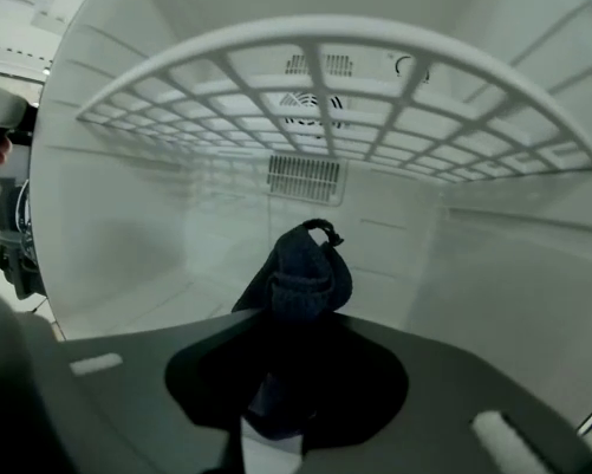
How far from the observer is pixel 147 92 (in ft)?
0.224

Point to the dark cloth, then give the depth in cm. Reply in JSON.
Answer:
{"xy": [301, 266], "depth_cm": 9.3}

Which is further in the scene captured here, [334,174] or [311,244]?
[334,174]

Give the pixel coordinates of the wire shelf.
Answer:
(325, 77)

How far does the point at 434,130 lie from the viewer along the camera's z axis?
0.248 feet

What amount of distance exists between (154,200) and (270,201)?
0.509 feet

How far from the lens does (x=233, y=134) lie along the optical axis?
0.504 ft

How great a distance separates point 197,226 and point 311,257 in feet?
0.749

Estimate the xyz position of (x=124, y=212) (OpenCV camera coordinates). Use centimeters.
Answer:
(-19.6, -2.5, 15.4)

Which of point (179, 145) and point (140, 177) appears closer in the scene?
point (140, 177)

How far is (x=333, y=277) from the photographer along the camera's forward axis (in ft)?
0.313

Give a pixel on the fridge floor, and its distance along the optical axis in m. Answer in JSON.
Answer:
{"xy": [145, 302], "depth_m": 0.179}

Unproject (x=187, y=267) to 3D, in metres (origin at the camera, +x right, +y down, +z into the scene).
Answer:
(-0.180, 0.054, 0.269)

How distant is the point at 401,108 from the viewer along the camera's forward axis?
0.062 metres

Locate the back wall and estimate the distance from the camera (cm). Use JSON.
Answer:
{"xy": [418, 241], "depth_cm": 18.8}

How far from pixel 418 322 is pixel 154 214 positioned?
1.171 ft

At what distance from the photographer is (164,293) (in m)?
0.205

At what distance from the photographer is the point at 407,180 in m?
0.182

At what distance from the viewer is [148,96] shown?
7.0 cm

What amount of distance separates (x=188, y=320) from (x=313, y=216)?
194 mm

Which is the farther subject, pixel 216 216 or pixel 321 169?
pixel 216 216
